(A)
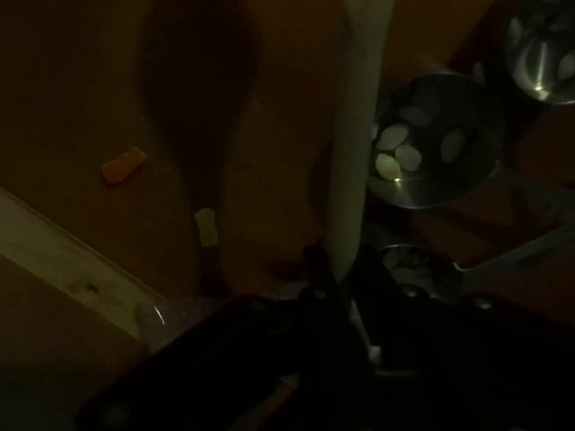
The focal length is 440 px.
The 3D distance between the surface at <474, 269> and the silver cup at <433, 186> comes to 5 cm.
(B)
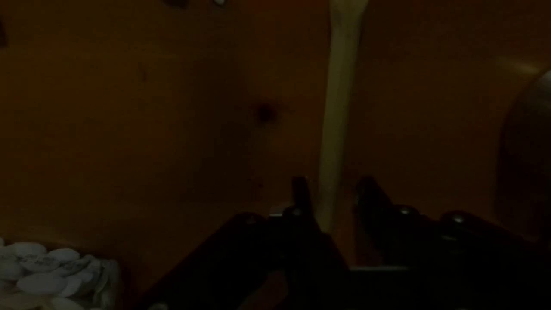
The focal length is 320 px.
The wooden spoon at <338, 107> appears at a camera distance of 16 cm.
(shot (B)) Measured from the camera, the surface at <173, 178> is 17 cm away.
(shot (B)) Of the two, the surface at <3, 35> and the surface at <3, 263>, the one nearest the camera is the surface at <3, 35>.
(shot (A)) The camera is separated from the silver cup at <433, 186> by 25 cm.
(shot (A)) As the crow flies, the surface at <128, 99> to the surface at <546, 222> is 26 cm.
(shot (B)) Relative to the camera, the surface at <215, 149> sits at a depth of 16 cm.
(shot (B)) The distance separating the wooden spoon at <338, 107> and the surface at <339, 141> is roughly 2 cm.
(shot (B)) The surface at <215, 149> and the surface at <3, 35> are 10 cm apart.
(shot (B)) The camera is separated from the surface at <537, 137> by 15 cm.
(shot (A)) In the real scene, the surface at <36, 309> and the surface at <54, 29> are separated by 15 cm, point to point.
